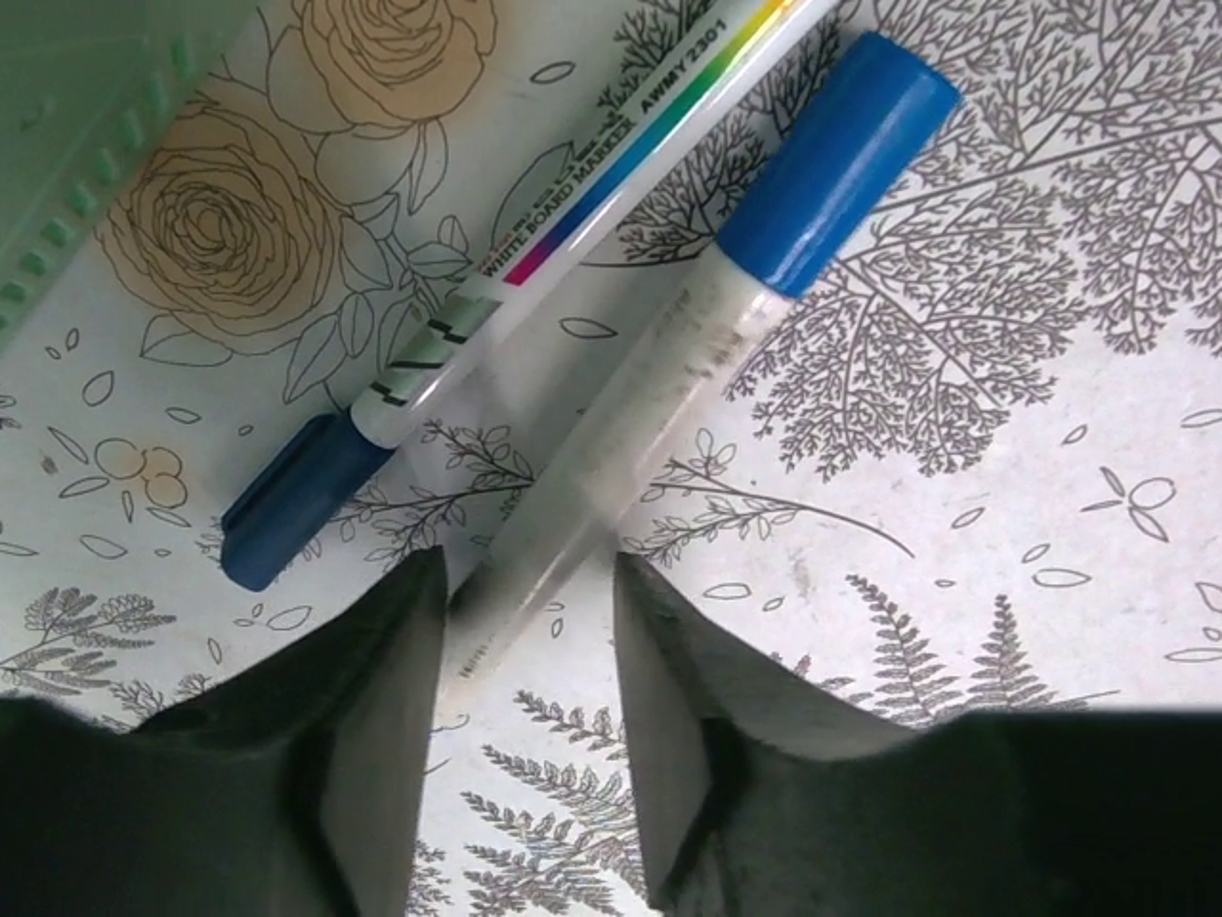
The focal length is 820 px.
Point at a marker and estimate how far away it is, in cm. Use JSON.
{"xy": [401, 392], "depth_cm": 13.2}
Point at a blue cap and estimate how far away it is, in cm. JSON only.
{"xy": [881, 106], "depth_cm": 10.1}
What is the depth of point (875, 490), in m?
0.141
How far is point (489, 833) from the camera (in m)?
0.201
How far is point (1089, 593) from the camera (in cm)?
14.9
